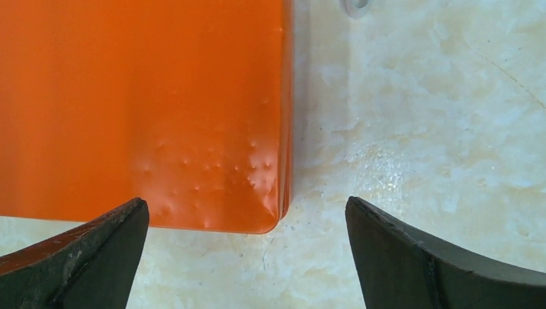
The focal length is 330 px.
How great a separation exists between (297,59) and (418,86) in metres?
0.105

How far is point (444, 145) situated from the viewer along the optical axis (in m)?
0.282

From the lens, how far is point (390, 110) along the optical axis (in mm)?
287

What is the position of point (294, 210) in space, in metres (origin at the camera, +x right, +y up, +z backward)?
(0.019, -0.050, -0.299)

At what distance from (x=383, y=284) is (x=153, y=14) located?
228mm

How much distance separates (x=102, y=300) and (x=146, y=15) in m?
0.204

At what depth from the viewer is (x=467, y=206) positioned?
0.281 m

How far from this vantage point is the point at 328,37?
292mm

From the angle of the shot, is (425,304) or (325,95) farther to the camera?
(325,95)

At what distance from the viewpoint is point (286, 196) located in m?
0.243

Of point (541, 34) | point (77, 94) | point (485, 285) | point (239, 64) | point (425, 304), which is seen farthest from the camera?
point (541, 34)

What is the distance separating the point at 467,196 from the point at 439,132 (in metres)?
0.058

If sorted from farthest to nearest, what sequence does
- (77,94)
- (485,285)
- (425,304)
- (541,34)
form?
1. (541,34)
2. (77,94)
3. (425,304)
4. (485,285)

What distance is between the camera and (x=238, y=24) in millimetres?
224

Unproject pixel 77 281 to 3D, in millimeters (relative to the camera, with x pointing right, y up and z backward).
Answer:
(-53, -34, -85)

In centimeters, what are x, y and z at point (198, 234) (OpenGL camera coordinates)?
(-7.1, -7.6, -31.1)

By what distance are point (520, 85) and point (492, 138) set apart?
0.047 metres

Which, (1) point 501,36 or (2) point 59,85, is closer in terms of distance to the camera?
(2) point 59,85

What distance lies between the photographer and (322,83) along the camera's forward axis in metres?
0.293

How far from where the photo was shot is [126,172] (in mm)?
241

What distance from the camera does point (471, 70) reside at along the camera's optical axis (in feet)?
0.912

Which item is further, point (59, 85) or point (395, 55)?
point (395, 55)

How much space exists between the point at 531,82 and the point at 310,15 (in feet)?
0.611
